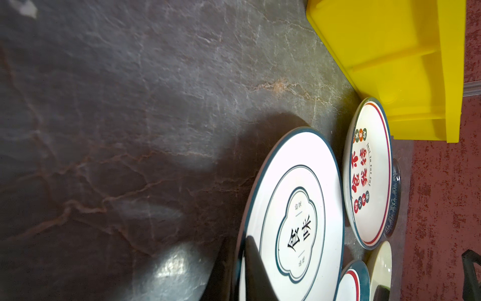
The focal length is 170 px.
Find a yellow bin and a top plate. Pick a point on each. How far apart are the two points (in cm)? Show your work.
Yellow bin: pixel (394, 44), depth ~ 16.6 cm
Top plate: pixel (366, 162), depth ~ 27.8 cm
Difference in the image plane ~ 12.9 cm
Depth difference = 27.8 - 16.6 = 11.2 cm
Distance = sqrt(difference in the image plane**2 + depth difference**2) = sqrt(12.9**2 + 11.2**2) = 17.1 cm
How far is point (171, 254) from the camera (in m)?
0.10
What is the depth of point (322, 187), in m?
0.18
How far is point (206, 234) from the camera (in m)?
0.11
